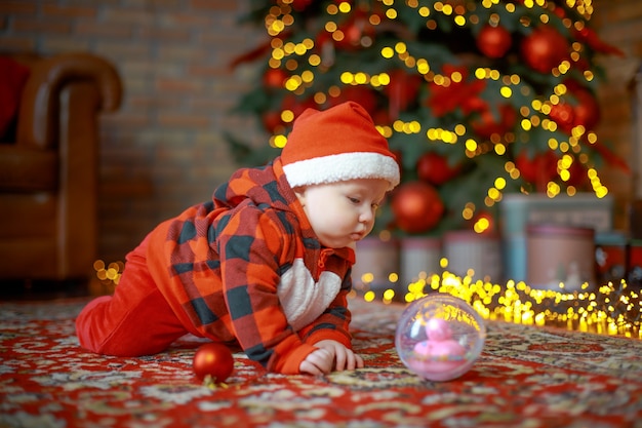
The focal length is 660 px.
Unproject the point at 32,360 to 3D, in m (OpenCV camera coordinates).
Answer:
(-0.47, 0.24, 1.08)

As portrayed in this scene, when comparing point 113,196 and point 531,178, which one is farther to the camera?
point 113,196

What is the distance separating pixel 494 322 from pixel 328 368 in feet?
2.05

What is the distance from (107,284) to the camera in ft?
7.72

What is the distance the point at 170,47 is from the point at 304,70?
935 mm

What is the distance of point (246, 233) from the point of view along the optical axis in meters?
0.99

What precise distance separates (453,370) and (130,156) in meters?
2.61

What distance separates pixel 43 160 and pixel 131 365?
1.41m

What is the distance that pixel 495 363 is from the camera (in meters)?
1.01

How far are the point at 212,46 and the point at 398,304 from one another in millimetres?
1950

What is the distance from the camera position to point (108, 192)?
316 cm

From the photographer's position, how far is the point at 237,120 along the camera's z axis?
10.9 feet

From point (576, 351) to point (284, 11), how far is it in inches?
80.4

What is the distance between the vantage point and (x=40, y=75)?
2352 mm

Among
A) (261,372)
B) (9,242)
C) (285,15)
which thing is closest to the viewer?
(261,372)

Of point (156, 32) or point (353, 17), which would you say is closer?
point (353, 17)

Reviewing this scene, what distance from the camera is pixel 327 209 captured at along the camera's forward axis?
3.34ft

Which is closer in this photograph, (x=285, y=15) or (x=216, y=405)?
(x=216, y=405)

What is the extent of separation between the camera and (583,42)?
2527mm

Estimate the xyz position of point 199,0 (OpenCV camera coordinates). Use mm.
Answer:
(-600, -1053, 3260)

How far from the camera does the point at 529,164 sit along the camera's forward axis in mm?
2459

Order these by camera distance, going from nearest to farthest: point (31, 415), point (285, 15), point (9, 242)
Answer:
1. point (31, 415)
2. point (9, 242)
3. point (285, 15)

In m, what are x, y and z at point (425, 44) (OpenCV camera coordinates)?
(0.38, -0.62, 2.44)
